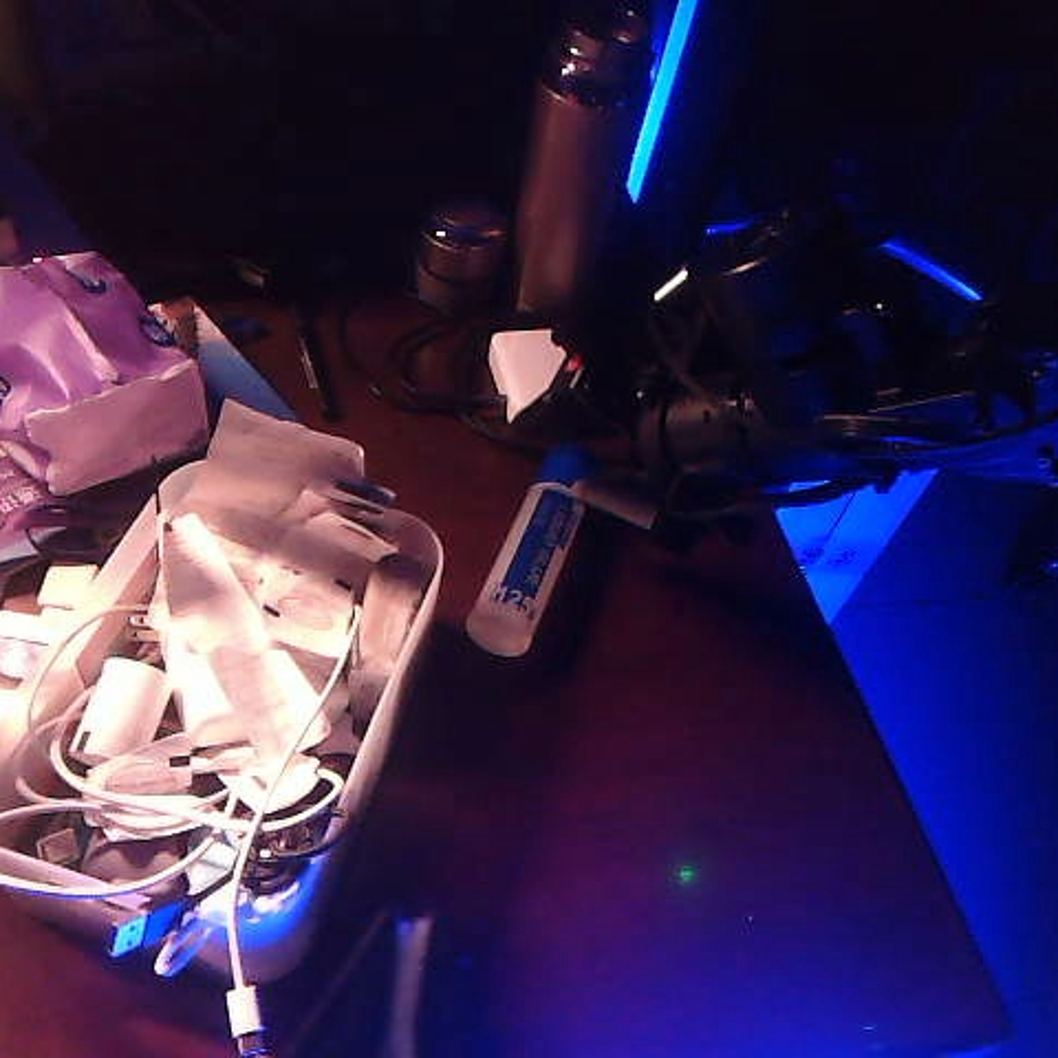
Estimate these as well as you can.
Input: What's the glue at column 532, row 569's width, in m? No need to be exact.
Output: 0.04 m.
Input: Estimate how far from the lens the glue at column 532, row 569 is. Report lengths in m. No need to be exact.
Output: 0.60 m.
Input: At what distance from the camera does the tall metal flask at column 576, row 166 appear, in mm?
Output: 666 mm.
